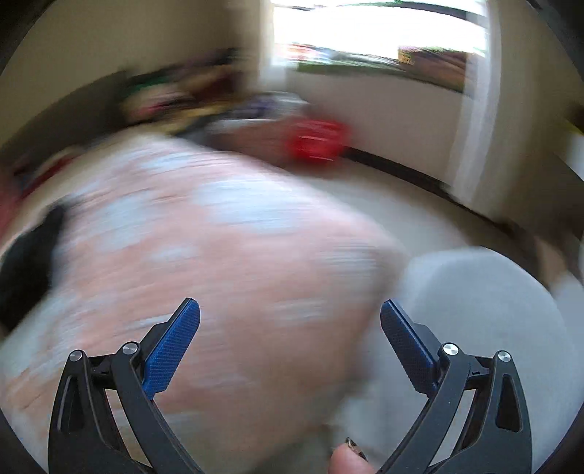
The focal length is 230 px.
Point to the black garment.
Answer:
(26,270)

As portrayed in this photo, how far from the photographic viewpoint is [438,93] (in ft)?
2.710

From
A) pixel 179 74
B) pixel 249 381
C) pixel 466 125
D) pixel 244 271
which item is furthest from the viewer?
pixel 179 74

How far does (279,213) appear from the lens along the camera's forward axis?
23.5 centimetres

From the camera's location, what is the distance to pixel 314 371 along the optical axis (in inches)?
5.66

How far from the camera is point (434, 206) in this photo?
42.28 inches

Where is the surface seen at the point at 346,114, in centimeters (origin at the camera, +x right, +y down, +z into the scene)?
(36.8, -82.0, 127.2)

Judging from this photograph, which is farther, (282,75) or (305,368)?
(282,75)

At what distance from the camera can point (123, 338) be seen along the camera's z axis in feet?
0.412

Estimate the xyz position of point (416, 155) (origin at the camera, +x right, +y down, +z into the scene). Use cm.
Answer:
(75.7, -50.5, 112.4)

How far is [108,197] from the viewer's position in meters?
0.313

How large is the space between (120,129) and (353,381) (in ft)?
6.957

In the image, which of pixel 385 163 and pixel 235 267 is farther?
pixel 385 163

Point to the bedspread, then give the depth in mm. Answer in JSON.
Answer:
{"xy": [219, 255], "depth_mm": 190}

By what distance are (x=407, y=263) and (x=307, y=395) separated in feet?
0.595

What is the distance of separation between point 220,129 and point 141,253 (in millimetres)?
1331

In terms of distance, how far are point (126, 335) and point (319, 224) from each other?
0.667 feet

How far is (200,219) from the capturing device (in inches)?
9.15

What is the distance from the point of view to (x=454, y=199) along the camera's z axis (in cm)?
108.0
